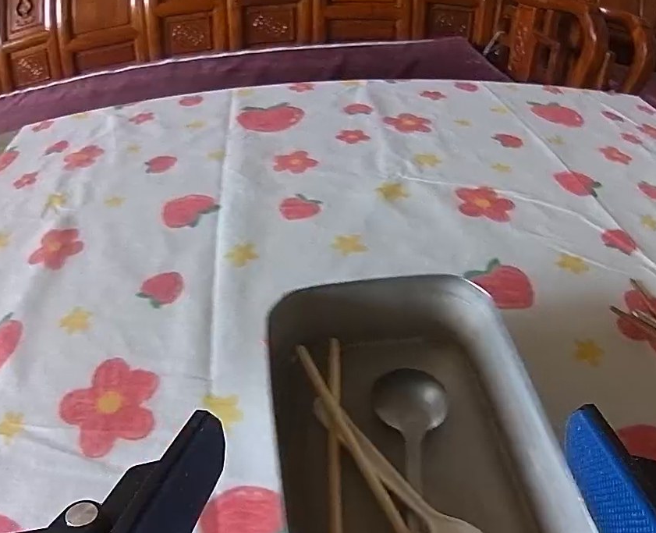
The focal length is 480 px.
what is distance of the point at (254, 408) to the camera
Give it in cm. 26.5 centimeters
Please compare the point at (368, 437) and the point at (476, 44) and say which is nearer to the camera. the point at (368, 437)
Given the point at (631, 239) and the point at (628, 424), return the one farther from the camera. the point at (631, 239)
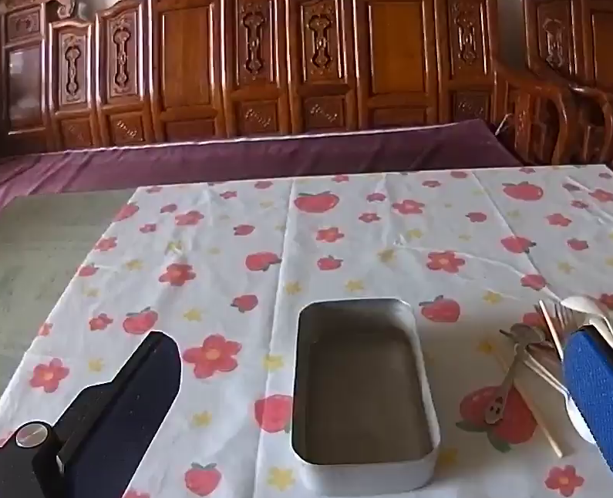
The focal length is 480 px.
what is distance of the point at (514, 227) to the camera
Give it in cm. 71.0 centimeters
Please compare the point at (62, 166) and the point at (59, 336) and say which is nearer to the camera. the point at (59, 336)
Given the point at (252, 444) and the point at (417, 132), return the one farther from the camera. the point at (417, 132)
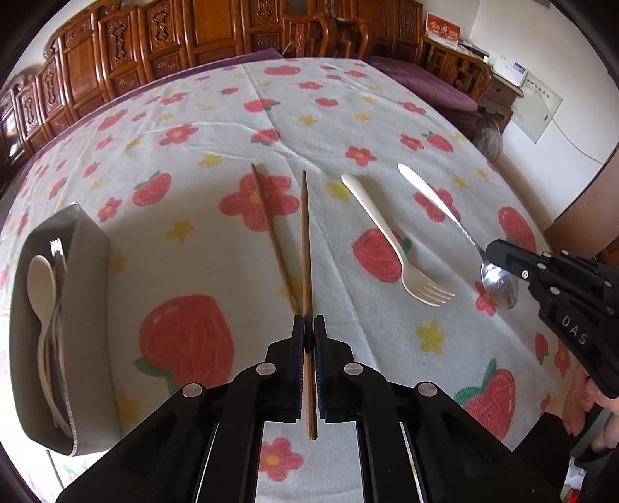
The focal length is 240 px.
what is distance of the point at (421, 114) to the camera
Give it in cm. 32.2 centimeters
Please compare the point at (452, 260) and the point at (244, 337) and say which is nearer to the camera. the point at (244, 337)
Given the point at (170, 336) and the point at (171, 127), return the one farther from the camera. the point at (171, 127)
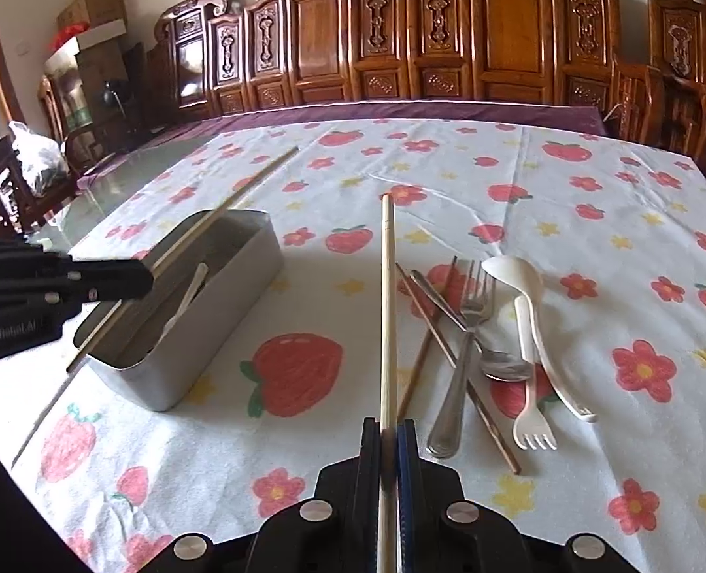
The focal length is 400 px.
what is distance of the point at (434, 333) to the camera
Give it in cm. 29.4 centimeters
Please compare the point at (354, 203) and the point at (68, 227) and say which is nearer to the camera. the point at (354, 203)
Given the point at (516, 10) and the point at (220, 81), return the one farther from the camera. the point at (220, 81)
